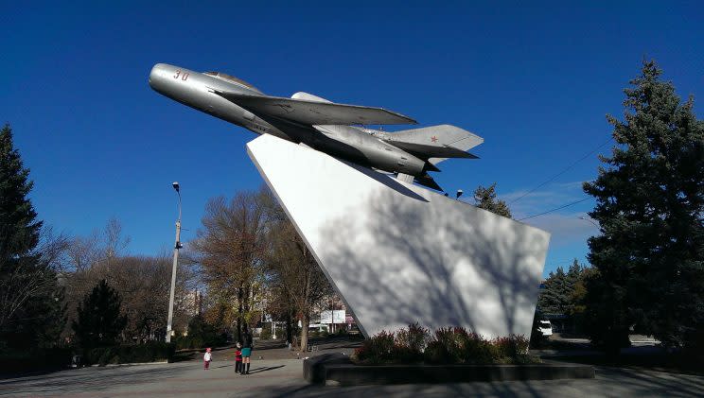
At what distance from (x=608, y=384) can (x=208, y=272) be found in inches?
1160

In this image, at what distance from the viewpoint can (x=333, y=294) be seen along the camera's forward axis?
43.2m

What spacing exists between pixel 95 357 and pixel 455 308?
20477mm

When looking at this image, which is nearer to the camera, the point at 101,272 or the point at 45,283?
the point at 45,283

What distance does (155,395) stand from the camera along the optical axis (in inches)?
443

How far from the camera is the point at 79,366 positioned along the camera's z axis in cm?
2309

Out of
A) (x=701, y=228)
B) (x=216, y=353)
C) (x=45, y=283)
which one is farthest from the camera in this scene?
(x=216, y=353)

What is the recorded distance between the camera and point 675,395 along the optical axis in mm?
11086

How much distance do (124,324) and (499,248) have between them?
23.9 m

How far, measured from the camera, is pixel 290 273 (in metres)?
33.1

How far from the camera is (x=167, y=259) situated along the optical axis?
158ft

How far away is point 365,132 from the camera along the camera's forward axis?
15.6 m

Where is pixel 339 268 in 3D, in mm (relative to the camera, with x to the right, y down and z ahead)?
(-392, 2150, 13297)

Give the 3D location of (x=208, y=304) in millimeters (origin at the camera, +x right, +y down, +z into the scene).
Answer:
(-12044, 8904, 36375)

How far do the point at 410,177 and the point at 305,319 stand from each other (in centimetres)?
2082

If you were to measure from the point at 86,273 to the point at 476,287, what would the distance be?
41.0 metres

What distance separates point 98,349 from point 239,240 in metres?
13.1

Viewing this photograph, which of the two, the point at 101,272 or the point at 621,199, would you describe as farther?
the point at 101,272

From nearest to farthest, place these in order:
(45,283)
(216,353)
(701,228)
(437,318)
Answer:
(437,318)
(701,228)
(45,283)
(216,353)

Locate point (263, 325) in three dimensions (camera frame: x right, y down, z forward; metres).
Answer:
(-12.78, 18.31, 62.53)

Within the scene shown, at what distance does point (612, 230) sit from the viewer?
789 inches

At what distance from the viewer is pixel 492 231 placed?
15.2 metres

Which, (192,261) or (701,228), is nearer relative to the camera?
(701,228)
